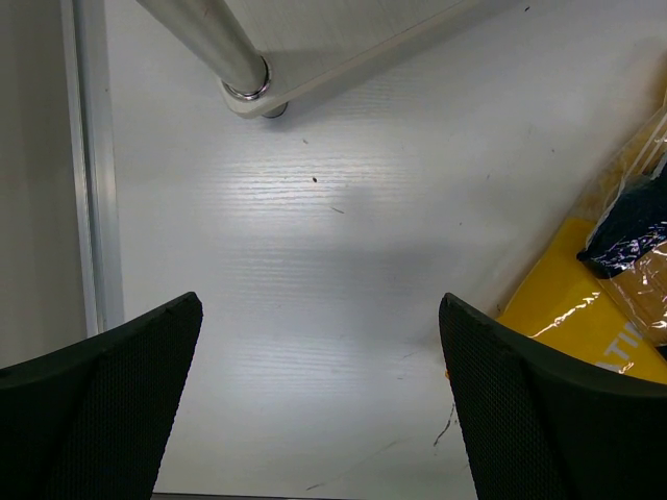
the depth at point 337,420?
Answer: about 33.6 cm
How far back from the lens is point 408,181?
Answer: about 30.8 cm
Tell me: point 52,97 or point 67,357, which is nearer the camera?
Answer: point 67,357
